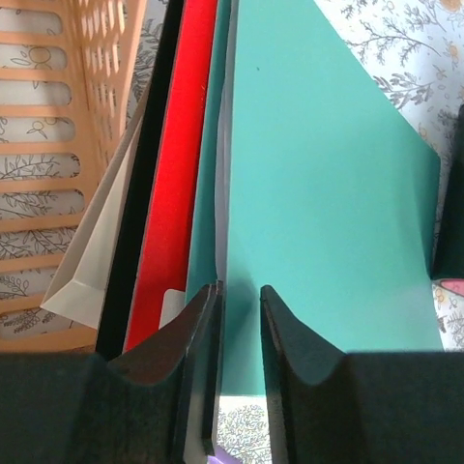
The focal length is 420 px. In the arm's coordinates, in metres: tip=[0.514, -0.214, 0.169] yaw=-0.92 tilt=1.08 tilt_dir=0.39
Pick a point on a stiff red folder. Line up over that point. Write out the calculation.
Stiff red folder: pixel (165, 250)
Where the gripper would land: (229, 289)
Error right in the picture ≈ -0.023 m
Error up in the picture ≈ 0.014 m
Picture right, in the arm's axes = (cos(yaw), sin(yaw)) = (cos(-0.92), sin(-0.92)) = (0.606, -0.796)
Picture up, in the arm's axes = (-sin(yaw), cos(yaw)) = (0.796, 0.606)
Move = error right × picture right + error up × picture up = -0.023 × (0.606, -0.796) + 0.014 × (0.796, 0.606) = (-0.003, 0.027) m
Target = tip + move = (0.514, -0.214) + (-0.003, 0.027) = (0.511, -0.187) m
Length of the move = √((-0.003)² + 0.027²) = 0.027 m
Lined up already (within 0.02 m)? 0.027 ≥ 0.02, so no
